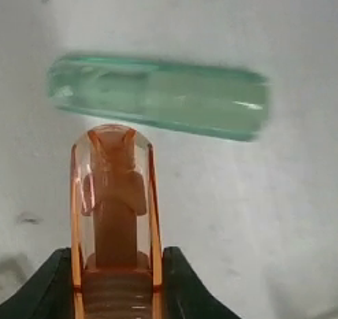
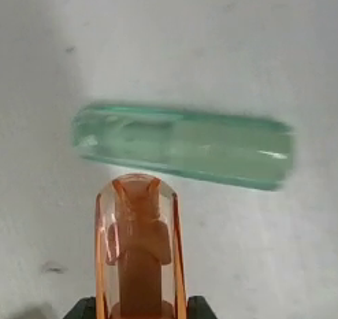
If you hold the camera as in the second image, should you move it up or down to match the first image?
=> Down
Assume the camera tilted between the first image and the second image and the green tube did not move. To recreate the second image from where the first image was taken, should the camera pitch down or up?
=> Up
